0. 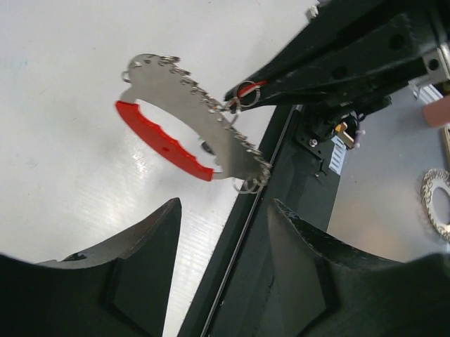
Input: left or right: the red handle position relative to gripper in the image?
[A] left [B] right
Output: A
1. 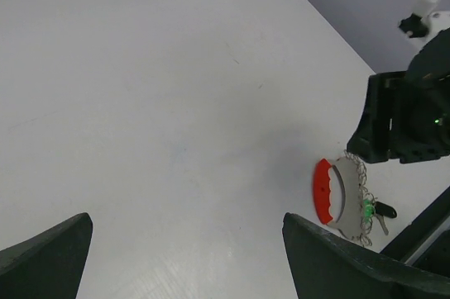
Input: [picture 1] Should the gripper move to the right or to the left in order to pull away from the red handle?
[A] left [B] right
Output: A
